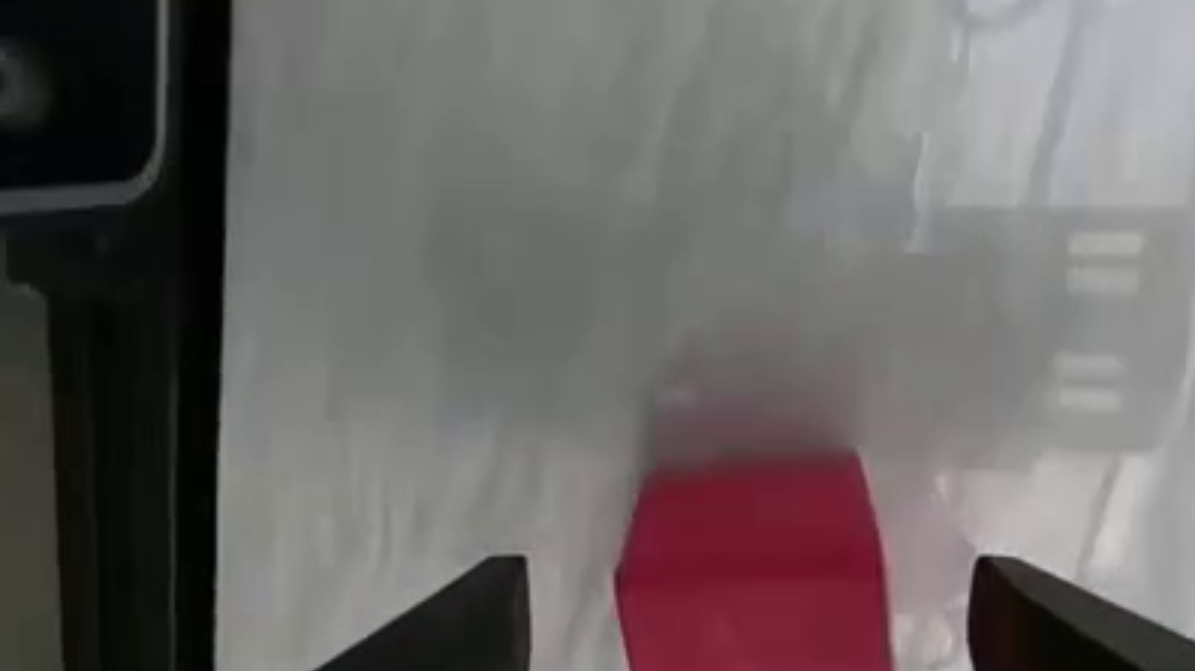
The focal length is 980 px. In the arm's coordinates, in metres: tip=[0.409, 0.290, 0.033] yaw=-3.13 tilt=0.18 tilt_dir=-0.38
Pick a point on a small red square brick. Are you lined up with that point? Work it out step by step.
Small red square brick: at (754, 615)
Where the gripper would land: (750, 600)
Gap right in the image ~ 0.001 m
Gap up in the image ~ -0.001 m
Image right, in the arm's axes = (cos(yaw), sin(yaw)) = (cos(-3.13), sin(-3.13)) = (-1.000, -0.012)
Image up, in the arm's axes = (-sin(yaw), cos(yaw)) = (0.012, -1.000)
Move = gap right * image right + gap up * image up = 0.001 * (-1.000, -0.012) + (-0.001) * (0.012, -1.000) = (-0.001, 0.001) m
New position = tip + move = (0.409, 0.290) + (-0.001, 0.001) = (0.408, 0.291) m
Distance to move = sqrt((-0.001)**2 + 0.001**2) = 0.001 m
Lined up (within 0.02 m)? 0.001 < 0.02, so yes
